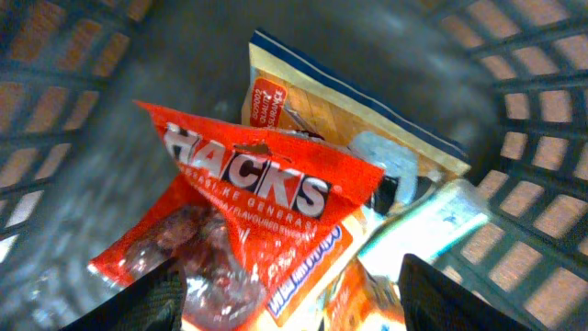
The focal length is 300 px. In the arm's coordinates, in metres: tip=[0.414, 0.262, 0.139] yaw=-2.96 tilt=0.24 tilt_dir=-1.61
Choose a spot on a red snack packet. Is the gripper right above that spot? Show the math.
Red snack packet: at (285, 185)
Where the gripper would land: (287, 212)
Gap right in the picture ≈ -0.001 m
Gap up in the picture ≈ 0.011 m
Picture right, in the arm's axes = (cos(yaw), sin(yaw)) = (cos(-2.96), sin(-2.96)) = (-0.984, -0.181)
Picture up, in the arm's axes = (-sin(yaw), cos(yaw)) = (0.181, -0.984)
Move = gap right * picture right + gap up * picture up = -0.001 * (-0.984, -0.181) + 0.011 * (0.181, -0.984) = (0.003, -0.011) m
New position = tip + move = (0.414, 0.262) + (0.003, -0.011) = (0.417, 0.251) m
Length of the move = sqrt(0.003^2 + (-0.011)^2) = 0.011 m
Lined up (within 0.02 m)? 0.011 < 0.02, so yes
